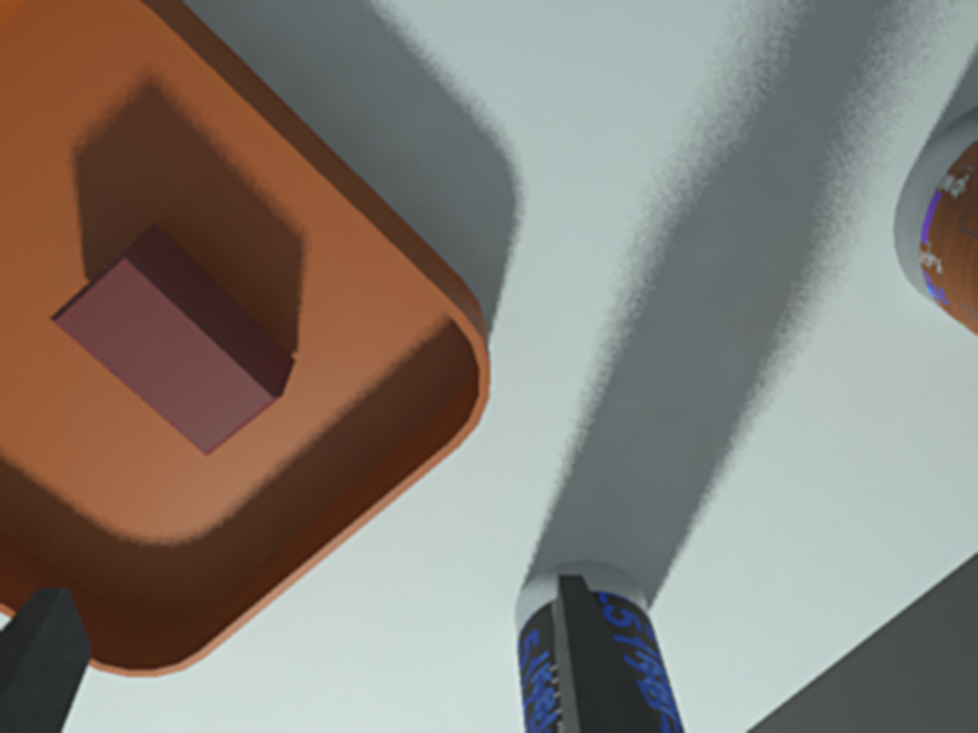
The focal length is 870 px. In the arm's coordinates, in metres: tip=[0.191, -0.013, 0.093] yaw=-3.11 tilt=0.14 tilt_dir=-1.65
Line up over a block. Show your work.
Block: at (178, 340)
Spot straight below the gripper: (387, 268)
Error right in the picture ~ -0.049 m
Error up in the picture ~ -0.008 m
Picture right, in the arm's axes = (cos(yaw), sin(yaw)) = (cos(-3.11), sin(-3.11)) = (-1.000, -0.032)
Picture up, in the arm's axes = (-sin(yaw), cos(yaw)) = (0.032, -1.000)
Move = error right * picture right + error up * picture up = -0.049 * (-1.000, -0.032) + (-0.008) * (0.032, -1.000) = (0.049, 0.010) m
Target = tip + move = (0.191, -0.013) + (0.049, 0.010) = (0.240, -0.003) m
Length of the move = sqrt(0.049**2 + 0.010**2) = 0.050 m
Lined up to begin with (within 0.02 m)? 0.050 >= 0.02, so no
